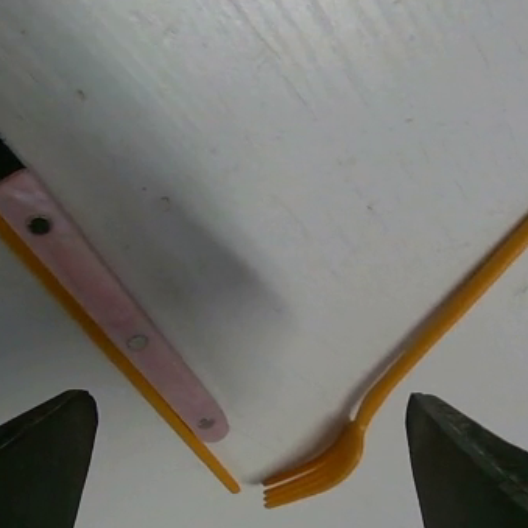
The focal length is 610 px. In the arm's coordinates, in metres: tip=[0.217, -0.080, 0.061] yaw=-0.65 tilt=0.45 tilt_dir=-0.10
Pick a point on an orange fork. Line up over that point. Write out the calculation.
Orange fork: at (335, 463)
Spot straight below the gripper: (192, 300)
Gap right in the picture ~ 0.049 m
Gap up in the picture ~ -0.086 m
Picture right, in the arm's axes = (cos(yaw), sin(yaw)) = (cos(-0.65), sin(-0.65)) = (0.796, -0.605)
Picture up, in the arm's axes = (-sin(yaw), cos(yaw)) = (0.605, 0.796)
Move = gap right * picture right + gap up * picture up = 0.049 * (0.796, -0.605) + (-0.086) * (0.605, 0.796) = (-0.013, -0.098) m
Goal = tip + move = (0.217, -0.080) + (-0.013, -0.098) = (0.204, -0.178) m
Distance to move = sqrt((-0.013)**2 + (-0.098)**2) = 0.099 m
Lined up before the move (within 0.02 m)? 0.099 >= 0.02, so no
